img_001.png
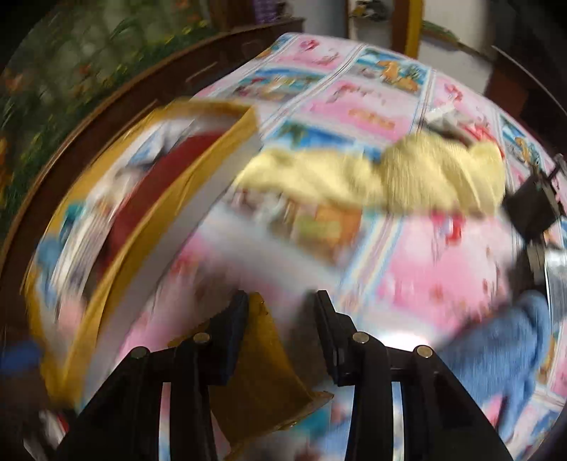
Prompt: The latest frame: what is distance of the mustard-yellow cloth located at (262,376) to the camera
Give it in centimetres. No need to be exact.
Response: around 10 cm

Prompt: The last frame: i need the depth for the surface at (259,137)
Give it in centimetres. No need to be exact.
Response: around 17 cm

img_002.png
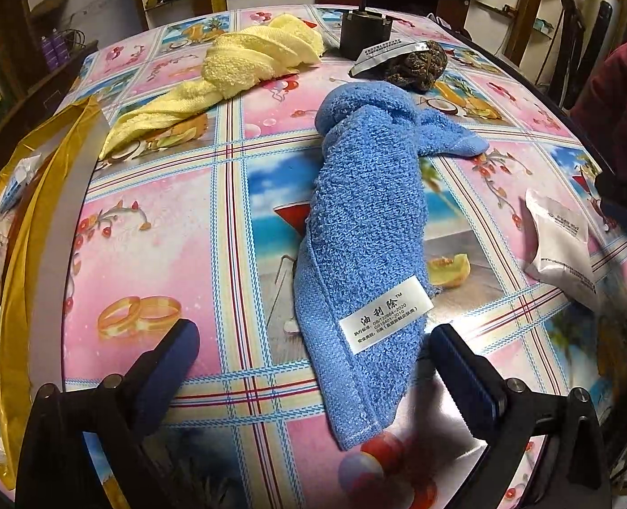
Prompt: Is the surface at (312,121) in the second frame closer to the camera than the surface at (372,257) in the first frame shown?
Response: no

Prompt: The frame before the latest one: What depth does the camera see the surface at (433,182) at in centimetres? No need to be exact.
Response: around 11 cm

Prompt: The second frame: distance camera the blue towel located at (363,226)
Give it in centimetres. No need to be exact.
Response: around 11 cm

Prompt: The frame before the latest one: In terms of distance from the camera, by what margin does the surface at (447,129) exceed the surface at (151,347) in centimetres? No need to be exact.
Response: around 4 cm

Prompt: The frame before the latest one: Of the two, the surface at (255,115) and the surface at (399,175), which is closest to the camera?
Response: the surface at (399,175)

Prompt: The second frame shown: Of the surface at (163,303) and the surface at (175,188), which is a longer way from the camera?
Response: the surface at (175,188)

